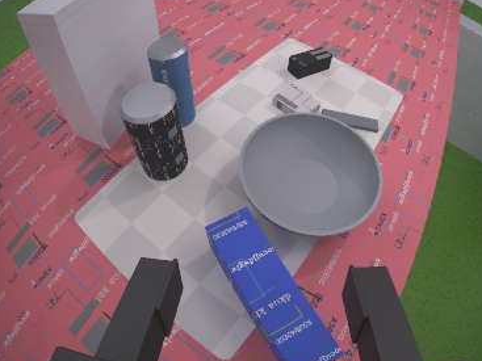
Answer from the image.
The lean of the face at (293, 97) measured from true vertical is 90 degrees.
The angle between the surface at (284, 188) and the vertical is 90 degrees.
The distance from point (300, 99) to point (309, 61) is 9.0 centimetres.
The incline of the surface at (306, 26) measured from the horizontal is 0 degrees.
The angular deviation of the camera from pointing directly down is 31 degrees.
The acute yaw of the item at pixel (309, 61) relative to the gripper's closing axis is 35 degrees.
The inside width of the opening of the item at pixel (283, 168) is 17.0 centimetres.
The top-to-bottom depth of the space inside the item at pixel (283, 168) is 4.7 centimetres.
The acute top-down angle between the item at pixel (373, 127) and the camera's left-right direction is 12 degrees.
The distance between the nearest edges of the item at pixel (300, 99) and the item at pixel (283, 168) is 3.4 centimetres.
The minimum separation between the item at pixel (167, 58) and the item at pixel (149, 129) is 2.8 centimetres.
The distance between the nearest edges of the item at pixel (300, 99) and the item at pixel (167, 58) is 12.4 centimetres.
